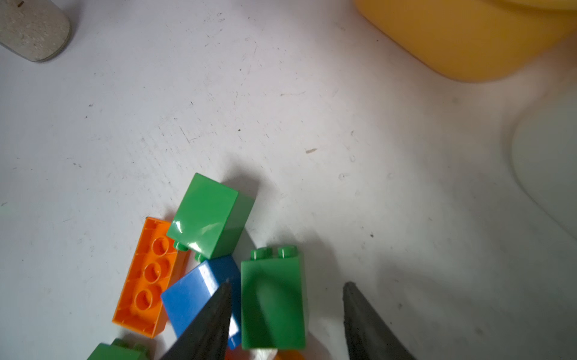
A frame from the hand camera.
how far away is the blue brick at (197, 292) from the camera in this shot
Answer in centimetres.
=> 10.9 cm
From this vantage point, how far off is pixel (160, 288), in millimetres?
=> 137 mm
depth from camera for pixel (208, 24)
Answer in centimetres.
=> 19.3 cm
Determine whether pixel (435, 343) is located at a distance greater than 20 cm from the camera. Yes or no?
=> No
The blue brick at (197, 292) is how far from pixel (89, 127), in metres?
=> 0.185 m
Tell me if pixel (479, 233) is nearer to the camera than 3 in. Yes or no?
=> No
